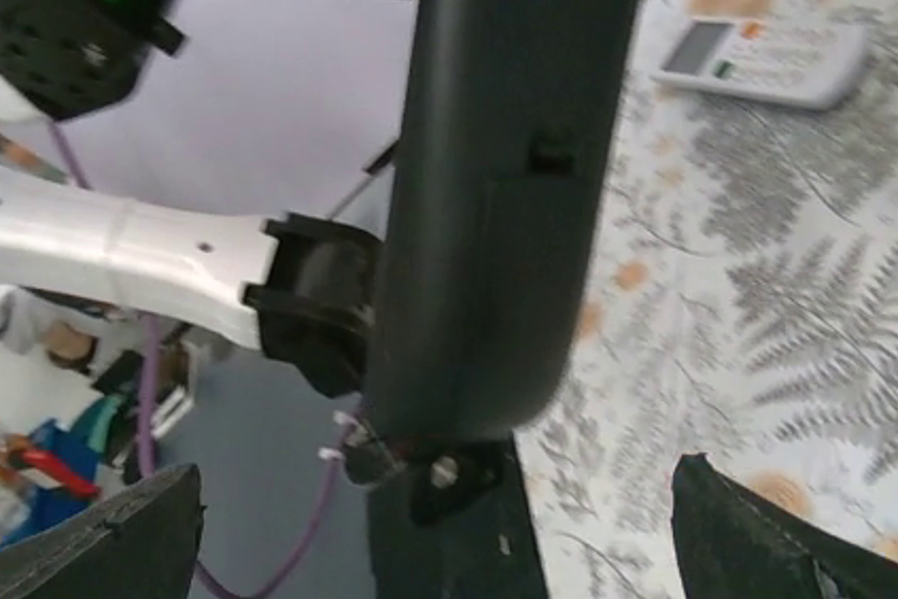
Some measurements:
Query: How much left-right adjustment before the fingers are lined up with the fern-print table cover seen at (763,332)? Round it.
Result: right by 6in
Query: The remote — how far ahead of the fingertips along the approach axis? Round it.
Result: 14in
Query: how far do the fingers have to go forward to get to the fern-print table cover
Round it.
Result: 7in
Query: Would you say the remote is left or right of the gripper?
Result: right
